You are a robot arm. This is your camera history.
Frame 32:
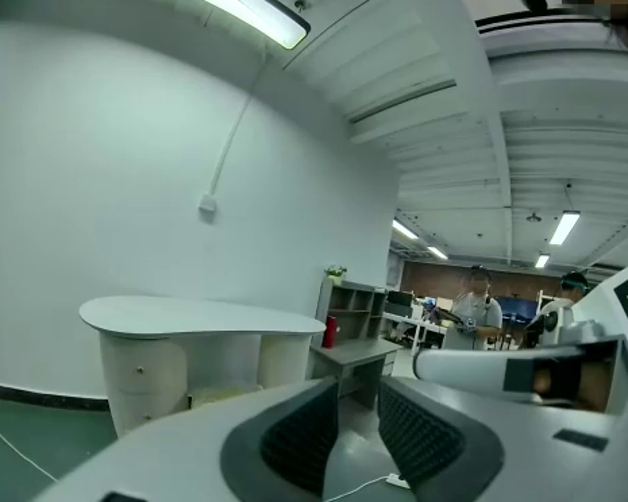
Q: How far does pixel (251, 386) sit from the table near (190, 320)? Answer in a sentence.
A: The estimated distance from pixel (251, 386) to the table near (190, 320) is 1.5 feet.
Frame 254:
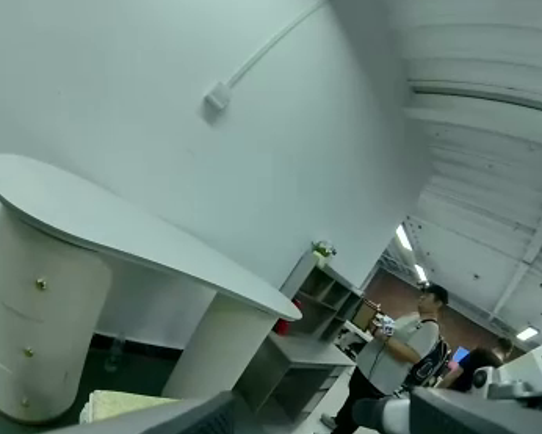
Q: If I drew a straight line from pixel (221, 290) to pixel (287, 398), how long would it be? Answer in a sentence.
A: Pixel (221, 290) and pixel (287, 398) are 5.2 feet apart.
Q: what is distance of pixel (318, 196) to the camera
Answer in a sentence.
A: Pixel (318, 196) appears at a camera distance of 4.9 feet.
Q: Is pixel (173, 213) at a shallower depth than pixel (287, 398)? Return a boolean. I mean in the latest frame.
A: True
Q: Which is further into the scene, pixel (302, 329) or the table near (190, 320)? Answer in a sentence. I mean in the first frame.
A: Of pixel (302, 329) and the table near (190, 320), the camera is farther from pixel (302, 329).
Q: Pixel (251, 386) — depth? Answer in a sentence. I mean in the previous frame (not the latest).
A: Relative to the camera, pixel (251, 386) sits at a depth of 3.0 feet.
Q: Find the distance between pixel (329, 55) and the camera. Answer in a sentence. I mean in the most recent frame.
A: From where the picture was taken, pixel (329, 55) is about 4.1 feet away.
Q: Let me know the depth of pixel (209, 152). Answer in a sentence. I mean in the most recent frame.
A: The depth of pixel (209, 152) is 3.6 feet.
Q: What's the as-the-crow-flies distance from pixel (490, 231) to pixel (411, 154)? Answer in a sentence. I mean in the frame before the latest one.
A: Taking depth into account, pixel (490, 231) and pixel (411, 154) are 7.9 feet apart.
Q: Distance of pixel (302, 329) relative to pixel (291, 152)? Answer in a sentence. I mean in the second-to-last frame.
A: The real-world distance between pixel (291, 152) and pixel (302, 329) is approximately 4.4 feet.
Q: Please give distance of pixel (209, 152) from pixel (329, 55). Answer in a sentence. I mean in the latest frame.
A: From pixel (209, 152) to pixel (329, 55) it is 2.9 feet.
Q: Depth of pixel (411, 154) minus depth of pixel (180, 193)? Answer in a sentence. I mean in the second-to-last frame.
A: From the camera, pixel (411, 154) is more distant than pixel (180, 193) by 3.2 feet.
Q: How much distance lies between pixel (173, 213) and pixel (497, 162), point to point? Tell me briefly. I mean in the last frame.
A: Straight-line distance, pixel (173, 213) to pixel (497, 162): 8.2 feet.
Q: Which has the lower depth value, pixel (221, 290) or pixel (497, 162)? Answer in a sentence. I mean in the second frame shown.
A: Looking at pixel (221, 290) and pixel (497, 162), what sits nearer the lens is pixel (221, 290).
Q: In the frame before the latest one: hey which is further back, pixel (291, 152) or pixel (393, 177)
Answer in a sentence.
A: Of pixel (291, 152) and pixel (393, 177), the one farther from the camera is pixel (393, 177).
